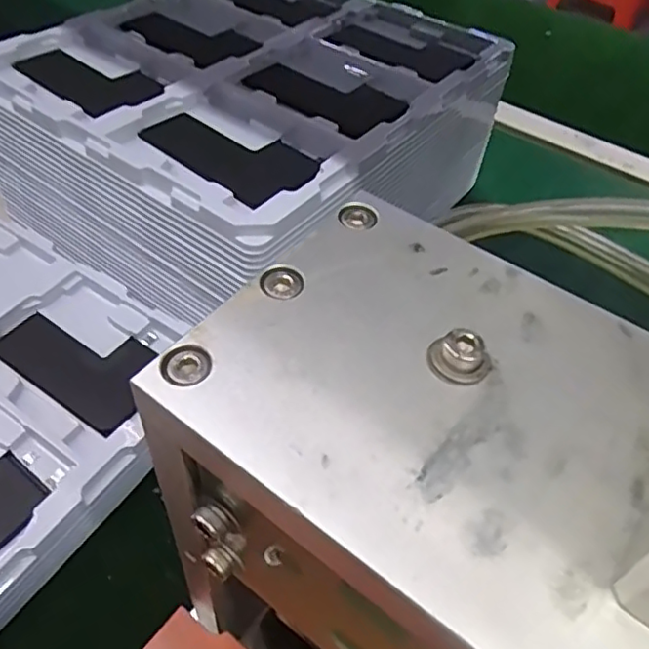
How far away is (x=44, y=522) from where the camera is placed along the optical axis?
31.0 cm

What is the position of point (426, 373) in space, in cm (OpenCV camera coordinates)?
(2.0, 1.0, 12.3)

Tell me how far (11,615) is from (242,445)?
278 millimetres

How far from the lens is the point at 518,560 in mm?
100

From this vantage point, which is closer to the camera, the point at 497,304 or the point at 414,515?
the point at 414,515

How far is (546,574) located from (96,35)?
19.94 inches

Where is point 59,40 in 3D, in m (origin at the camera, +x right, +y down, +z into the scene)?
(-0.199, -0.212, 0.447)

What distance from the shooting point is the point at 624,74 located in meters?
0.777

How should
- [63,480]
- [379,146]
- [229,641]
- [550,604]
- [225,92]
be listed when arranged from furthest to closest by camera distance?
[225,92] → [379,146] → [63,480] → [229,641] → [550,604]

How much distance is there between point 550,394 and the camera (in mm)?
122

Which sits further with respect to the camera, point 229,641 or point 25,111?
point 25,111

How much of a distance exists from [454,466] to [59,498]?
0.893 ft

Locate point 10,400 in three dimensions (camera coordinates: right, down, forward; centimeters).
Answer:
(-18.6, 4.5, 35.9)

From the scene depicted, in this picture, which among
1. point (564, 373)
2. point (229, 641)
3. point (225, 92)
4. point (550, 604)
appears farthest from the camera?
point (225, 92)

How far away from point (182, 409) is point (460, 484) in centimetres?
5.2

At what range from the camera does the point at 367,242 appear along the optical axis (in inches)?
5.77

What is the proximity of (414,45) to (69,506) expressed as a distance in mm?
428

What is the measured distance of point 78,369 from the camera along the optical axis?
15.63 inches

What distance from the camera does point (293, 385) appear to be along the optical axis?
0.388 feet

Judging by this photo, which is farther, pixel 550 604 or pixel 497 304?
pixel 497 304

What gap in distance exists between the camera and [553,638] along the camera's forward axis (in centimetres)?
9.4

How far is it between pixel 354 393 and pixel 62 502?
10.14 inches

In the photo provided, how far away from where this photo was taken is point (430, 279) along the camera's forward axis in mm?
140
